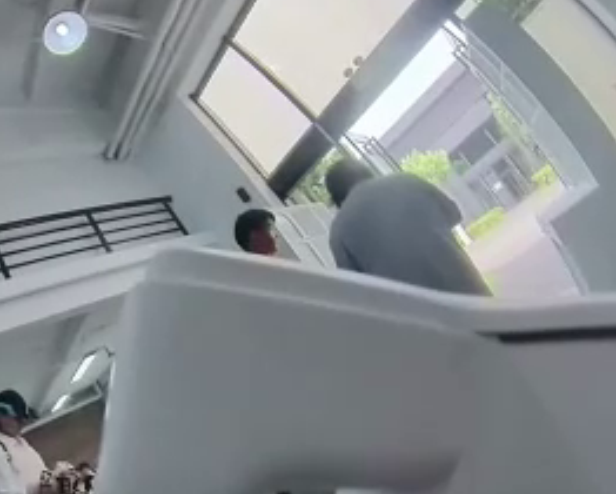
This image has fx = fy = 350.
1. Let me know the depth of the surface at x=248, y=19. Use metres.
About 3.96 metres
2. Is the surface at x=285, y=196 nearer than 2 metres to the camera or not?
No
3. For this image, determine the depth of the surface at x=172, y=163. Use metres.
About 4.26 metres
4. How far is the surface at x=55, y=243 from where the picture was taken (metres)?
About 2.93 metres
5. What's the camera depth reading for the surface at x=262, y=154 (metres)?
About 4.18 metres
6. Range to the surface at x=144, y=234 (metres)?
About 3.86 metres
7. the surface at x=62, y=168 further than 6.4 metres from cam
No
